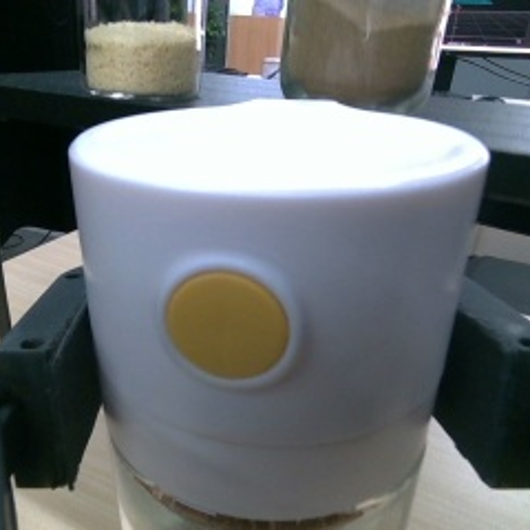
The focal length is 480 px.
farther from camera: the tall jar located at (142,34) or the yellow round button? Format: JSON Answer: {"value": "tall jar"}
how wide is the yellow round button, more than 4 cm? Format: JSON Answer: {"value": false}
